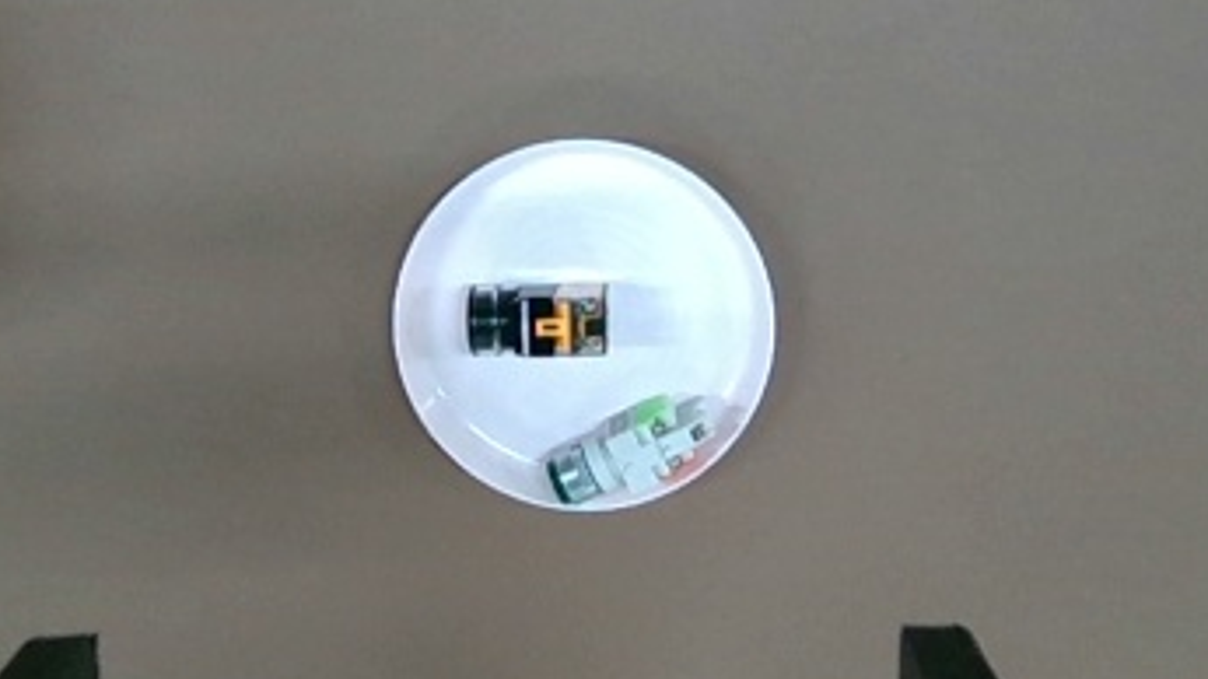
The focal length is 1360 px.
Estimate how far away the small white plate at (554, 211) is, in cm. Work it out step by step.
True span: about 18.4 cm
Edges: (393, 325), (772, 325)
Span in the image = 772 - 393 = 379 px
Distance from the camera = focal length * true span / span in the image = 1360 * 18.4 / 379 = 66.0 cm
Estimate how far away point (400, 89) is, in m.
0.662
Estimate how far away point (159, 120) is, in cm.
66.8
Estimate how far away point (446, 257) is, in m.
0.663
